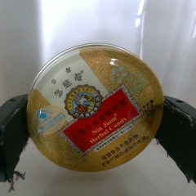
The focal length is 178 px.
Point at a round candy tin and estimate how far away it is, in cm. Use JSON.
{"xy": [96, 106], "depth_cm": 8.3}
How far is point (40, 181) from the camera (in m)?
0.198
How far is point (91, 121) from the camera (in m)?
0.086
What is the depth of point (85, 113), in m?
0.084
